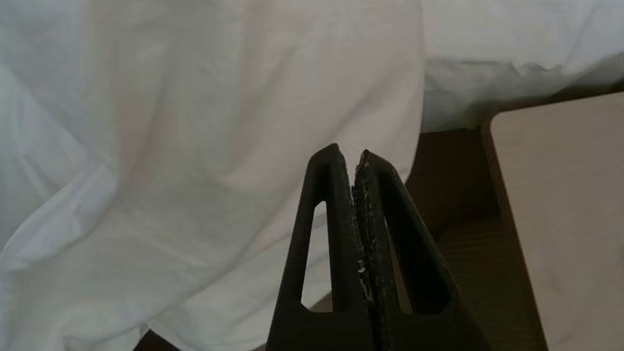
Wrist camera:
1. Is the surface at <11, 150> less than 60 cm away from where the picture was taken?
Yes
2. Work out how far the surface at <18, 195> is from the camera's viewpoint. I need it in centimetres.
Approximately 37 cm
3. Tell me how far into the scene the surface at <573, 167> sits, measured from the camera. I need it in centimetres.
Approximately 52 cm
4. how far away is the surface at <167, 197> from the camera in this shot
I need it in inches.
Approximately 11 in
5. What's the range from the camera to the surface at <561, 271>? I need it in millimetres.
Approximately 492 mm
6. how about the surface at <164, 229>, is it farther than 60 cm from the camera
No
